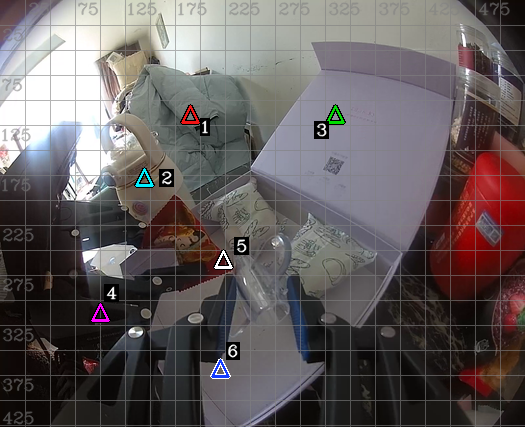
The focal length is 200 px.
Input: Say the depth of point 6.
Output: 6.4 inches
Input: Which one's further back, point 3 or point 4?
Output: Point 3
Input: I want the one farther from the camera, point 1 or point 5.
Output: Point 1
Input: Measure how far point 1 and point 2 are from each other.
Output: 22.9 inches
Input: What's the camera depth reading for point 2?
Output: 8.1 inches
